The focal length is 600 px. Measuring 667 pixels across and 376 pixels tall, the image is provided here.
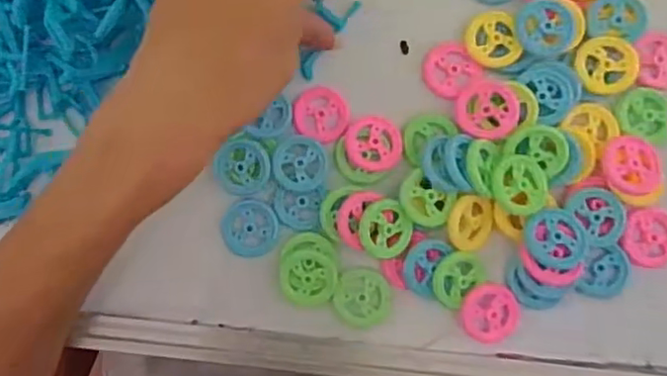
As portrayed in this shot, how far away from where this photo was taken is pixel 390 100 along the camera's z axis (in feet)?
1.084

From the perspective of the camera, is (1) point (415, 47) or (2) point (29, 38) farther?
(1) point (415, 47)

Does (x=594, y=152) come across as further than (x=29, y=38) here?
Yes

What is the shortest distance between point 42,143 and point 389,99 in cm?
19.2

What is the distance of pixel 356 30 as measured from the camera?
32.3 cm

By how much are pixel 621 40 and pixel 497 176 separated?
99 mm

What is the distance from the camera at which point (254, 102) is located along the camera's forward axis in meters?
0.247

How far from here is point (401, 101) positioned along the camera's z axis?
33.2 cm

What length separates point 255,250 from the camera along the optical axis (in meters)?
0.322

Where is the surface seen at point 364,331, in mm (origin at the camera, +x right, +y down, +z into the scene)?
(13, 73, 331)

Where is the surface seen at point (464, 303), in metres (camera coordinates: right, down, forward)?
(0.063, 0.056, 0.327)

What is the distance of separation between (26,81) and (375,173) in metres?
0.192

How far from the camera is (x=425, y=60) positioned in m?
0.328

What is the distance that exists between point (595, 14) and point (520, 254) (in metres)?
0.132

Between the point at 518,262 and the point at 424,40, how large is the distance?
0.124 m

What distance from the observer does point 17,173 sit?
29.9cm

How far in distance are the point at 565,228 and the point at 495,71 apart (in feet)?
0.279

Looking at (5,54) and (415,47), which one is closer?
(5,54)

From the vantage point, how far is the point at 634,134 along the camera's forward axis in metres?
0.339

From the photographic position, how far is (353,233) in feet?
1.021

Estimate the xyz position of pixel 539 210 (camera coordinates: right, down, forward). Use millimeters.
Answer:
(98, 9, 322)
